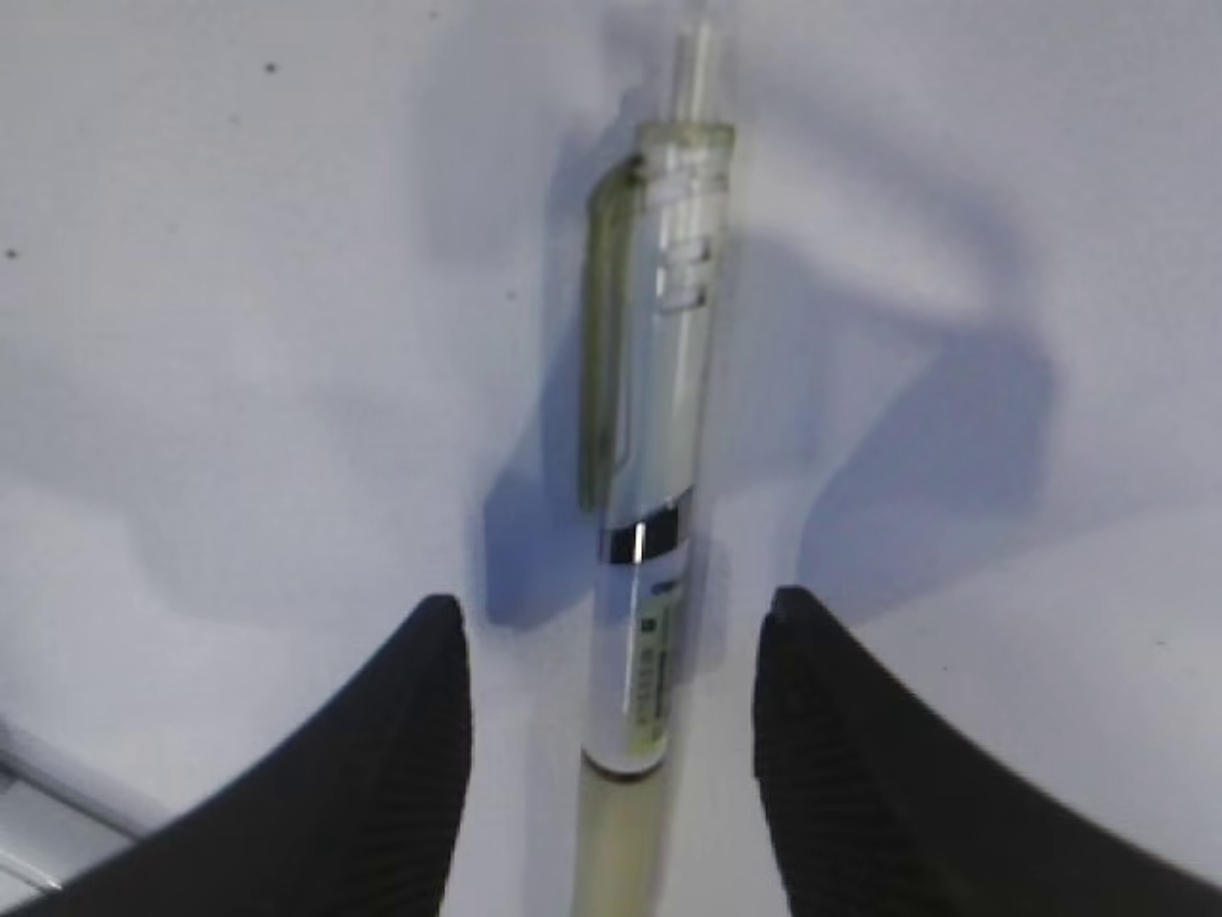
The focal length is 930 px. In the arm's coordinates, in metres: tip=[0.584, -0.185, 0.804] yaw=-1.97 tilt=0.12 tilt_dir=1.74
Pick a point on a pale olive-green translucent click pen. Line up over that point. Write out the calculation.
Pale olive-green translucent click pen: at (650, 480)
Spot straight below the gripper: (605, 618)
Offset right in the image ≈ 0.006 m
Offset up in the image ≈ 0.020 m
Image right, in the arm's axes = (cos(yaw), sin(yaw)) = (cos(-1.97), sin(-1.97)) = (-0.389, -0.921)
Image up, in the arm's axes = (-sin(yaw), cos(yaw)) = (0.921, -0.389)
Move = offset right × image right + offset up × image up = 0.006 × (-0.389, -0.921) + 0.020 × (0.921, -0.389) = (0.016, -0.013) m
New position = tip + move = (0.584, -0.185) + (0.016, -0.013) = (0.600, -0.198) m
Distance to move = √(0.016² + (-0.013)²) = 0.021 m
Lined up already (within 0.02 m)? 0.021 ≥ 0.02, so no
